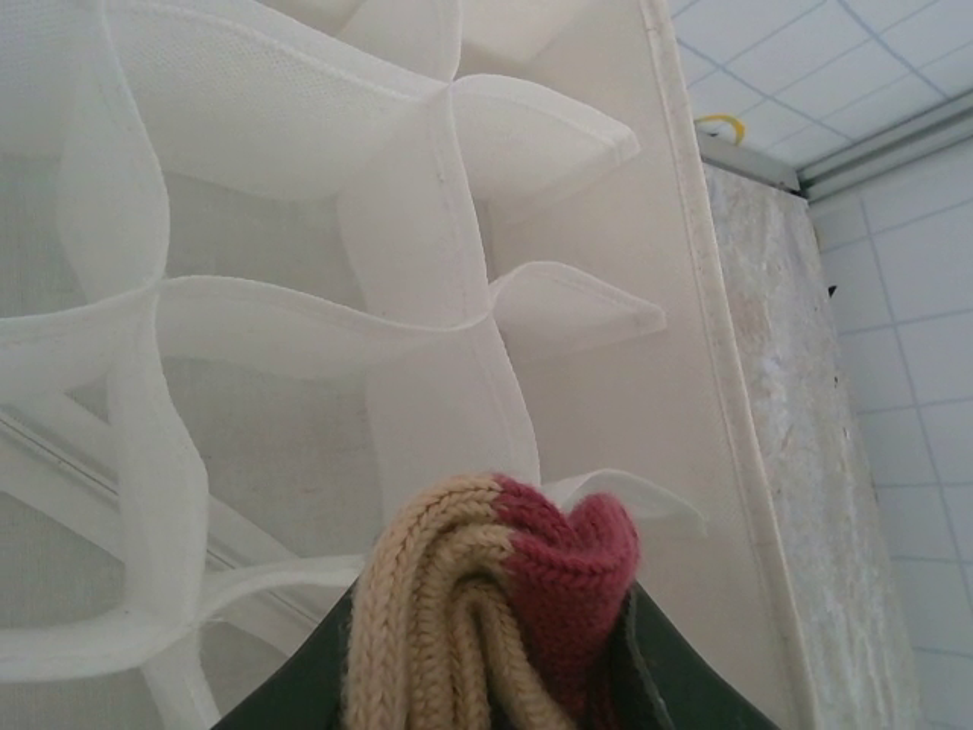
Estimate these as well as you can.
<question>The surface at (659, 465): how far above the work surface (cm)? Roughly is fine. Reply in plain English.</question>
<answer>Its height is 8 cm.</answer>
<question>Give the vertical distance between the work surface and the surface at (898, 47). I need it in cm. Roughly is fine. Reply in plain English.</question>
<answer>It's 11 cm up.</answer>
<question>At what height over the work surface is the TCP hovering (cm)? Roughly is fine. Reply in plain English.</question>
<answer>The drop is 12 cm.</answer>
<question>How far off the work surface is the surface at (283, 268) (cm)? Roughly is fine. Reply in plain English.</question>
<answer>Its height is 0 cm.</answer>
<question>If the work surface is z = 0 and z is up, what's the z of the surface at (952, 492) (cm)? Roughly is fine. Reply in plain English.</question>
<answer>Its height is 3 cm.</answer>
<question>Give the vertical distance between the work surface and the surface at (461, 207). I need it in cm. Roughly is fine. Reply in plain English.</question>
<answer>Its height is 8 cm.</answer>
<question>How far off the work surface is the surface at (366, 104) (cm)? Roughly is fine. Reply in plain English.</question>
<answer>It's 8 cm up.</answer>
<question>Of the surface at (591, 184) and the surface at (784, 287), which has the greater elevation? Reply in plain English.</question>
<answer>It's the surface at (591, 184).</answer>
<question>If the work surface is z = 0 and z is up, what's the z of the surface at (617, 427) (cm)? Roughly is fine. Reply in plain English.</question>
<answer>It's 7 cm up.</answer>
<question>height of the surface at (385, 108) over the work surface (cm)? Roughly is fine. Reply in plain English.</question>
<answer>Its height is 8 cm.</answer>
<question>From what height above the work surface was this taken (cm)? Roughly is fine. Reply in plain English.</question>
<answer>The camera is at 20 cm.</answer>
